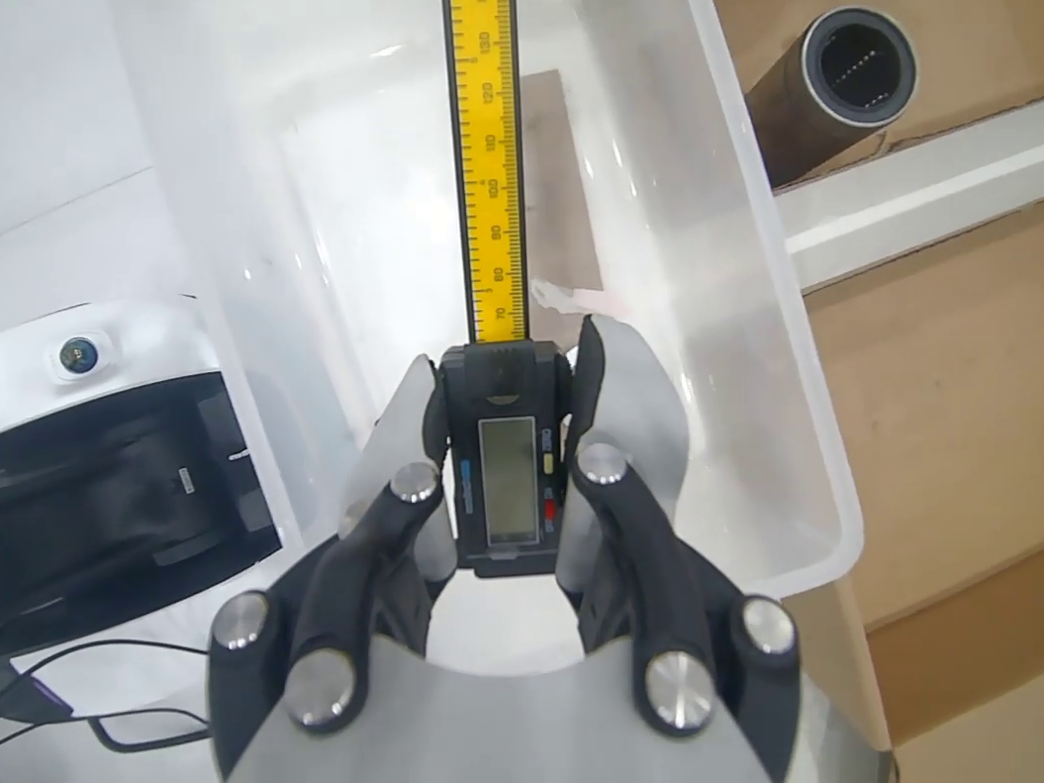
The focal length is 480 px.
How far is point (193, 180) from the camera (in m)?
0.167
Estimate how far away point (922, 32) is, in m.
0.241
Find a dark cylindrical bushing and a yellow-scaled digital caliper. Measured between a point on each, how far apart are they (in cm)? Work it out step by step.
Dark cylindrical bushing: pixel (842, 87), depth ≈ 19.6 cm
Yellow-scaled digital caliper: pixel (481, 160), depth ≈ 11.1 cm
Difference across the image ≈ 16.8 cm
Depth difference = 19.6 - 11.1 = 8.5 cm
Straight-line distance = sqrt(difference across the image^2 + depth difference^2) = sqrt(16.8^2 + 8.5^2) = 18.8 cm
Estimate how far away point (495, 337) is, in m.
0.124
